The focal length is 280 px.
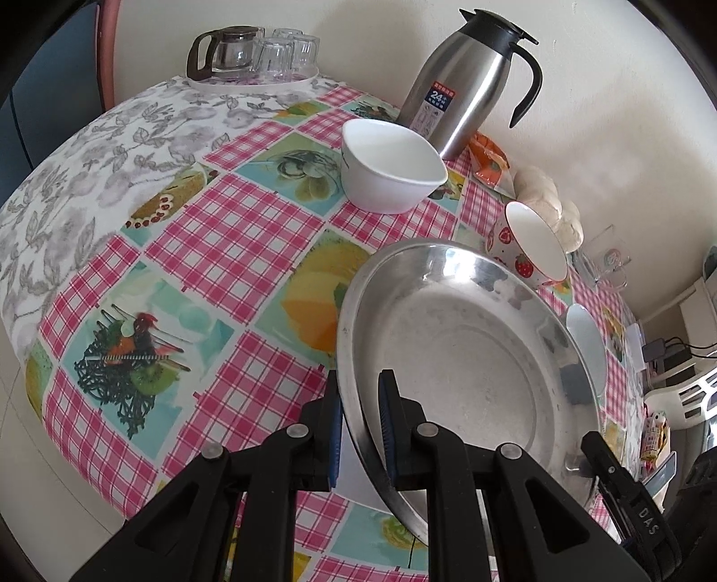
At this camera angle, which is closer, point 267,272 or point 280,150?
point 267,272

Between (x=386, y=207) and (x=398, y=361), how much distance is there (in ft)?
0.57

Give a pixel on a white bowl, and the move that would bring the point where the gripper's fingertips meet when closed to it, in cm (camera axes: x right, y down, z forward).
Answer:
[390,165], offset (4.0, -20.9, 17.1)

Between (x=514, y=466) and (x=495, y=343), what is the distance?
0.15 m

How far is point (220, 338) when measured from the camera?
0.18 meters

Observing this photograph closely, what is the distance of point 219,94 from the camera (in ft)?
1.02

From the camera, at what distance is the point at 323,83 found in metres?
0.41

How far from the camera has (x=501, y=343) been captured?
0.626 ft

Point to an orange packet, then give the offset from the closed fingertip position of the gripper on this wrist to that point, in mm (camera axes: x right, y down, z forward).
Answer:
(490,165), offset (213, -263, 229)

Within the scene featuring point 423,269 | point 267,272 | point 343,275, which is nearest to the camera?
point 423,269

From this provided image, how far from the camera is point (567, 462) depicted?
14.6cm

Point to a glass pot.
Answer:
[233, 54]

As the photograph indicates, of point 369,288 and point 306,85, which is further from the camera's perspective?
point 306,85

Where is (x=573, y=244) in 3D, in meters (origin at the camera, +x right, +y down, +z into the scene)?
(0.374, -0.110, 0.359)

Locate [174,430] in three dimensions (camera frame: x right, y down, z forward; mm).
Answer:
(-120, 80, 138)

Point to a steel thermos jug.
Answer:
[466,75]

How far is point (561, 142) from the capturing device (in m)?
0.36

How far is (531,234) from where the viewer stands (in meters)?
0.30

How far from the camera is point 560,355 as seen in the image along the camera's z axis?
189 mm

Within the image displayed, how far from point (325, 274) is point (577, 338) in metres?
0.31

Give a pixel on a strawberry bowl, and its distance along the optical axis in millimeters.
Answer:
[533,246], 304 millimeters

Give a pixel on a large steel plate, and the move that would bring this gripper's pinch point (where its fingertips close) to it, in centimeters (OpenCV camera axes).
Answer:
(466, 358), offset (7.3, -0.2, 4.0)

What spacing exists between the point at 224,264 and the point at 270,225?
5.6 cm
